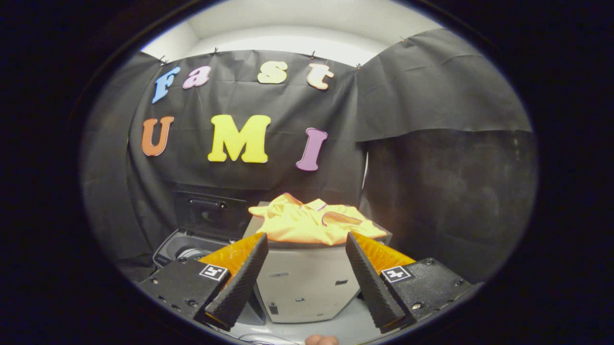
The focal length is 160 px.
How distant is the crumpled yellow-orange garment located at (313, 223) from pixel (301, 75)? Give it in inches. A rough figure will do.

40 in

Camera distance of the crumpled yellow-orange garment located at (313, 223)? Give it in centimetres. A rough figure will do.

36 cm

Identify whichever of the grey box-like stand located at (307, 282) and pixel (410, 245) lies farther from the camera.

pixel (410, 245)

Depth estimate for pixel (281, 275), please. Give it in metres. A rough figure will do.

0.31 m

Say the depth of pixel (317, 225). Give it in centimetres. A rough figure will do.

36 cm

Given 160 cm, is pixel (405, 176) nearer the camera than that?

yes

